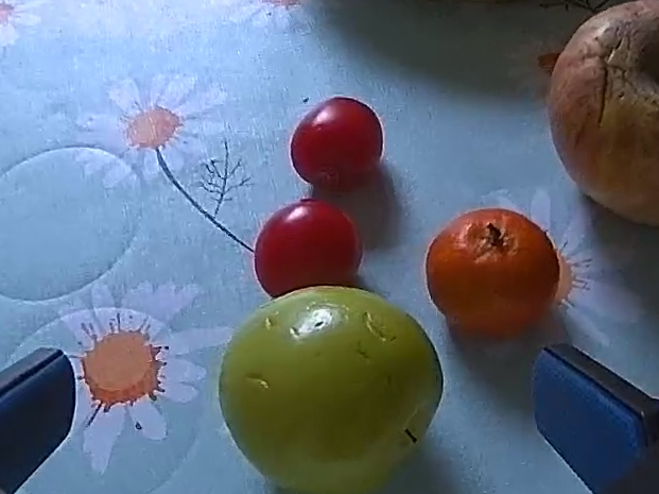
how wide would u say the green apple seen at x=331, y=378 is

I'd estimate 52 mm.

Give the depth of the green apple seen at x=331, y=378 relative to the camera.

The depth is 177 mm.

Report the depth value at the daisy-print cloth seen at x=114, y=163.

Approximately 294 mm.

